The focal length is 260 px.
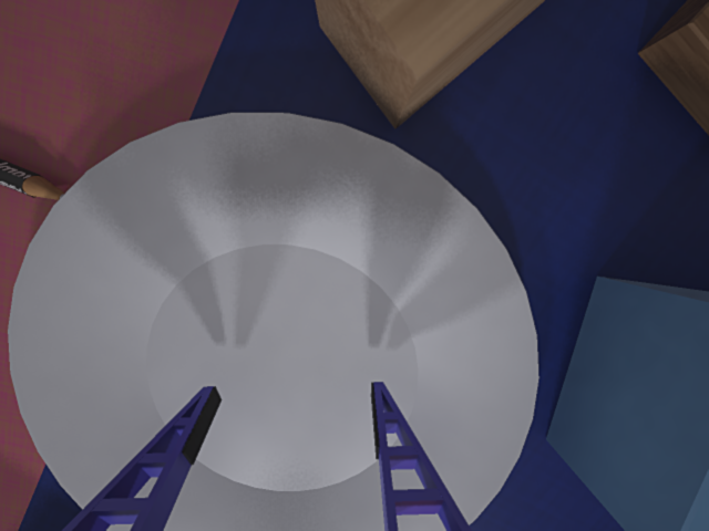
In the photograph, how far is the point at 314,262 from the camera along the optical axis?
0.113 metres

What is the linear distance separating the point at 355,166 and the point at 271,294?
66 mm

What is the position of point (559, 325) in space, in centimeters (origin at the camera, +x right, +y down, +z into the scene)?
(9.8, 2.9, 12.2)

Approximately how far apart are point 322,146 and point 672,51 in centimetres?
13.3

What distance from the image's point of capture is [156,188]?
3.91 inches

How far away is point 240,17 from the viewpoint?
0.329 ft

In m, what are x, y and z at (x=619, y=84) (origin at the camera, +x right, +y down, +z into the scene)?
(0.108, -0.073, 0.104)

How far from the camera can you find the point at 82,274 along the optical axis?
0.348 feet

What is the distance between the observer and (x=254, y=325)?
11.9 centimetres

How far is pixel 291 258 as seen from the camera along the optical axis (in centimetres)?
11.3

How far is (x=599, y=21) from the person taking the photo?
0.100 m

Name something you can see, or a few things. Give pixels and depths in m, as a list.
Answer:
- plate (275, 320): 0.118 m

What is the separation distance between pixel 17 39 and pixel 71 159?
4.8 centimetres

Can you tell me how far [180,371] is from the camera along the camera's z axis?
0.123 meters

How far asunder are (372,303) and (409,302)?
16 millimetres
